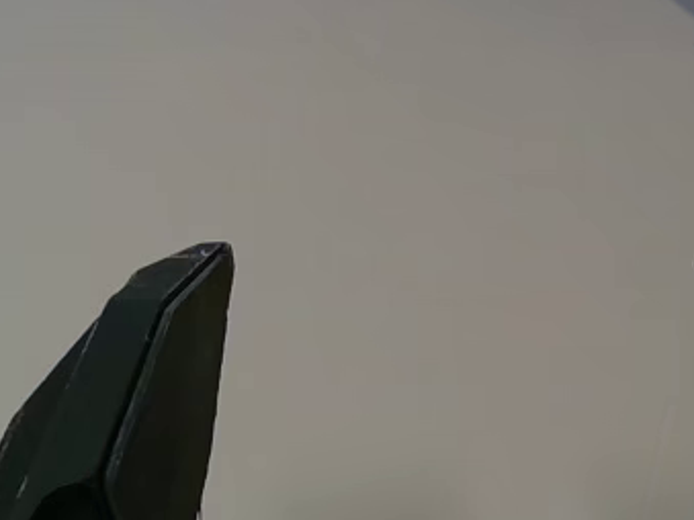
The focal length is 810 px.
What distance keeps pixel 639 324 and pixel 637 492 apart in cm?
6.5

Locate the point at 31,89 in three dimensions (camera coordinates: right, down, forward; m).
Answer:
(-0.140, -0.077, 0.367)

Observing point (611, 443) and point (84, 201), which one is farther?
point (84, 201)

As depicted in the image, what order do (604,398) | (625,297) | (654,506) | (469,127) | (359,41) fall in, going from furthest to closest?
(359,41) → (469,127) → (625,297) → (604,398) → (654,506)

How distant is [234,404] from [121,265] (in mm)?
73

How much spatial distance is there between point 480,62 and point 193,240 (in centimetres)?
19.9

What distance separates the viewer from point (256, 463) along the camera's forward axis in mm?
205

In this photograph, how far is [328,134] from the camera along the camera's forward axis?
1.118 feet

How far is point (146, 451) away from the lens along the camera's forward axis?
0.091 metres

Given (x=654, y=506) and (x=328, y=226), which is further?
(x=328, y=226)

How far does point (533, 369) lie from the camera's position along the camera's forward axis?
23.2cm

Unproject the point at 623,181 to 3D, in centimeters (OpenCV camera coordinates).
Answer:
(11.1, -3.2, 31.7)

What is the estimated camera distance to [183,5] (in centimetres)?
45.8

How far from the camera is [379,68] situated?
0.396 m

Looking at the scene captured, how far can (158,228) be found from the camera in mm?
284

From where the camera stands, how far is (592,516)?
19.2 centimetres

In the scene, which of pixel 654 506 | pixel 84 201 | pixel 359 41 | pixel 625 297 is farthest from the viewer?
pixel 359 41

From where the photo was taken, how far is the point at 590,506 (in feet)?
0.638

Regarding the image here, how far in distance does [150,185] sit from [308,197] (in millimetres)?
59

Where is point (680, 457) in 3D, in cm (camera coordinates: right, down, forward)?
(8.7, 5.1, 20.6)

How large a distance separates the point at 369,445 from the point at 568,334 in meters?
0.074

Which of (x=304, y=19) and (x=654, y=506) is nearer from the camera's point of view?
(x=654, y=506)

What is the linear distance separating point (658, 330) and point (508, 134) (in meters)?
0.128
